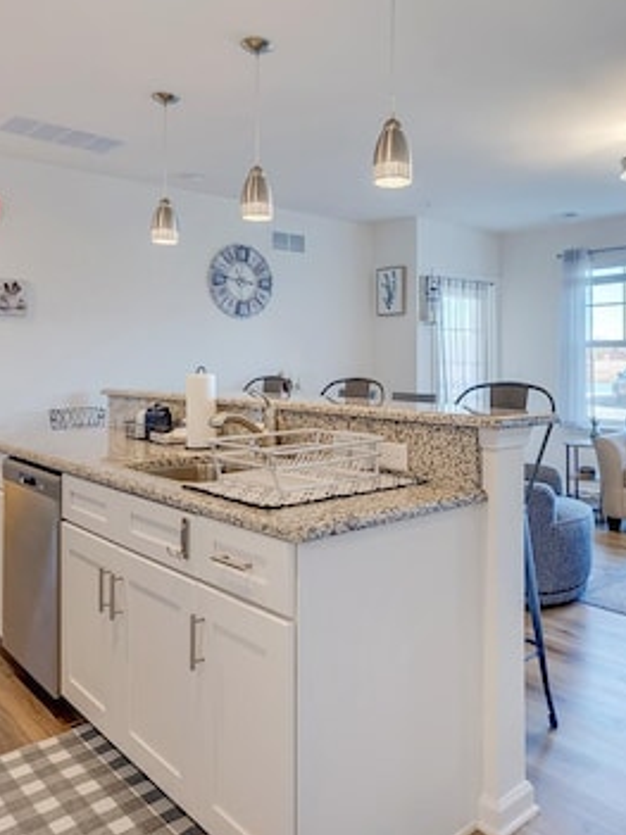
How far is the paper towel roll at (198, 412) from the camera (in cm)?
269.9
